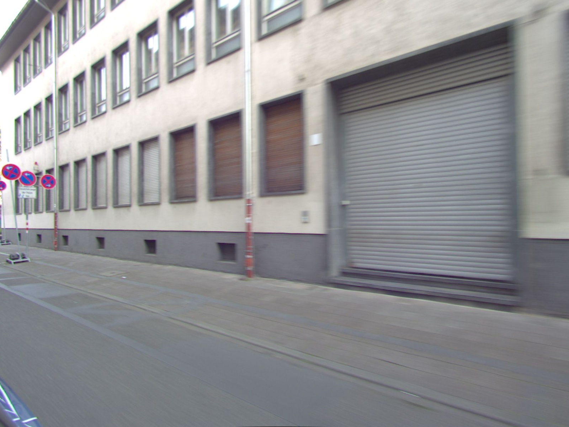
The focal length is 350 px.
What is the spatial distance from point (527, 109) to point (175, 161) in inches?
334

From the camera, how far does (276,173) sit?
7.84 m

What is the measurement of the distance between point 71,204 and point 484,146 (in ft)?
51.0

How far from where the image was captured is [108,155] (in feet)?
42.1

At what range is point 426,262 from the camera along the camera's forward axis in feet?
19.5

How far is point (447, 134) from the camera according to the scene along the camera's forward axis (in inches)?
226

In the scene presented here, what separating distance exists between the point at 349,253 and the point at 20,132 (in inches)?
848

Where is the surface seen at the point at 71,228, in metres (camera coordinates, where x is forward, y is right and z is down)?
(15.07, -9.08, 0.64)

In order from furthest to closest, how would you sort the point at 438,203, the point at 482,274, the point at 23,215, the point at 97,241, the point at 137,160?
the point at 23,215, the point at 97,241, the point at 137,160, the point at 438,203, the point at 482,274

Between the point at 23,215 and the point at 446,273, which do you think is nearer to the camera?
the point at 446,273

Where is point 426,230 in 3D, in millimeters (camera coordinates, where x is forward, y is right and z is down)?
(6008, 2396, 279)

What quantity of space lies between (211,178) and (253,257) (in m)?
2.48

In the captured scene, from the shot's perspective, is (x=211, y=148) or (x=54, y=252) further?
(x=54, y=252)

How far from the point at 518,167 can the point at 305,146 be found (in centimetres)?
373

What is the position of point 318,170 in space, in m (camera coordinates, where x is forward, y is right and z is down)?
(6.93, 0.66, -0.81)

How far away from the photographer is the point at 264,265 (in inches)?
309

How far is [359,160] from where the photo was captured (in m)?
6.77

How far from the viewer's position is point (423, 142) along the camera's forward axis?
6.02m

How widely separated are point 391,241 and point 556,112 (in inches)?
116

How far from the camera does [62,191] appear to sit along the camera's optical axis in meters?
16.2

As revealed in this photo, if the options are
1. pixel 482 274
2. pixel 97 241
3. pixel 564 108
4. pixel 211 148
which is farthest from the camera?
pixel 97 241

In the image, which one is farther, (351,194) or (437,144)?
(351,194)

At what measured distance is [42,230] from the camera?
17534 millimetres
